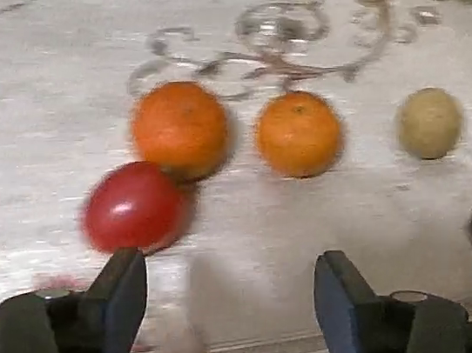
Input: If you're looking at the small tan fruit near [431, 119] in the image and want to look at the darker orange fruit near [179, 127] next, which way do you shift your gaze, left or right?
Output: Left.
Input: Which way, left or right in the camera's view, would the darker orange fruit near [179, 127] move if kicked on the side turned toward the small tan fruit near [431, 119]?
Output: Left.
